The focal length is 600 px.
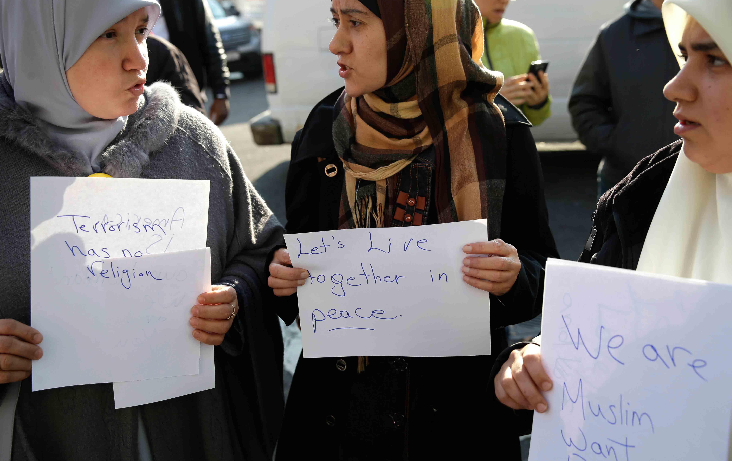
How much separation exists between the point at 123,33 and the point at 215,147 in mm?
382

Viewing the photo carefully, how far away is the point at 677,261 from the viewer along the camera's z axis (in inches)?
47.4

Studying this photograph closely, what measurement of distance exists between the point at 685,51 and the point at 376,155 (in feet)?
2.60

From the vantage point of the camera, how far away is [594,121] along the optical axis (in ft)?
10.6

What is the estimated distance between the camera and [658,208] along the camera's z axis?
1.26 meters

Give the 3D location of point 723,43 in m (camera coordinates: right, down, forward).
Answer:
(0.63, -0.33, 1.06)

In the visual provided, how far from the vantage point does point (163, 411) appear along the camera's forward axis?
5.15 feet

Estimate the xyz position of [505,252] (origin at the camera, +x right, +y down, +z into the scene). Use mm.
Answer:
(338, 53, 1439)

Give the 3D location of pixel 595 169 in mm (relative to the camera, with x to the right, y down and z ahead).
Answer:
(2454, -657, 6376)

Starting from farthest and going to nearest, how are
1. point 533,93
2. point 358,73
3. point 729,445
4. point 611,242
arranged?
point 533,93 > point 358,73 > point 611,242 > point 729,445

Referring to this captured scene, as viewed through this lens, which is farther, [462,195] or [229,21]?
[229,21]

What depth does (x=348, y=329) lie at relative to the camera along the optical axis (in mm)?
1546

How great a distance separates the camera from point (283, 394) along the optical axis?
2.10 metres

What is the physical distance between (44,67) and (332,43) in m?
0.75

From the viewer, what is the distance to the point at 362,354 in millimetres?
1549

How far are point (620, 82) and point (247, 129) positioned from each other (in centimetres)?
663

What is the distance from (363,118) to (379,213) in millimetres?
298

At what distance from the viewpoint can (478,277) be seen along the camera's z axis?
1.44m

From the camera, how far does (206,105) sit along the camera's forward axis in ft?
34.4

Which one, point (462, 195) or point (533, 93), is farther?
point (533, 93)

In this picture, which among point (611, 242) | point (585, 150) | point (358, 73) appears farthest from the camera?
point (585, 150)

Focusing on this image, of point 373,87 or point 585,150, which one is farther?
point 585,150

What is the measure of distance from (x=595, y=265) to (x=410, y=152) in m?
0.70
